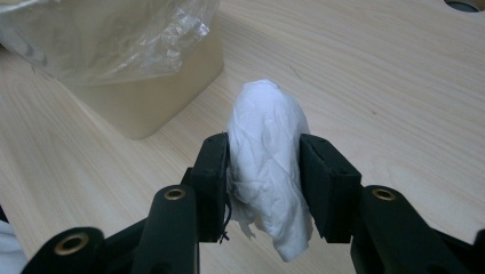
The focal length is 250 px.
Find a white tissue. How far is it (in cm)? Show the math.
Pixel: (267, 126)
Edges: (265, 80), (270, 235)
Span in pixels = √((270 - 265)² + (235 - 80)²) = 155 px
Real span ≈ 6.4 cm
Distance = focal length · real span / span in pixels = 250 · 6.4 / 155 = 10.3 cm
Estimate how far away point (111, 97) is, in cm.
19.2
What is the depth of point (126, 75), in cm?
17.4
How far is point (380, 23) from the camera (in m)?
0.297
